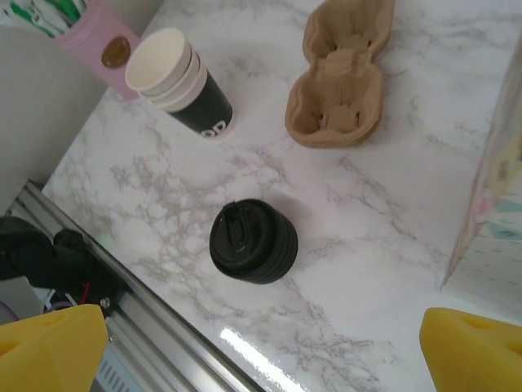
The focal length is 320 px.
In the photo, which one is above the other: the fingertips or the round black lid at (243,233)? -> In the photo, the round black lid at (243,233) is above the fingertips.
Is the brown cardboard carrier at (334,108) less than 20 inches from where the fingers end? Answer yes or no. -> yes
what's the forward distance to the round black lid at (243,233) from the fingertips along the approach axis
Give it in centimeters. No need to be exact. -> That'd be 22 centimeters.
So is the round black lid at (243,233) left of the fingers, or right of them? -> Looks like left.
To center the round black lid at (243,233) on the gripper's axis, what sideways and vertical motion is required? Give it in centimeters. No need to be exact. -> Move 2 centimeters to the left and 10 centimeters down.
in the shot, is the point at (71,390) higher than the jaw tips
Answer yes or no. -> No.
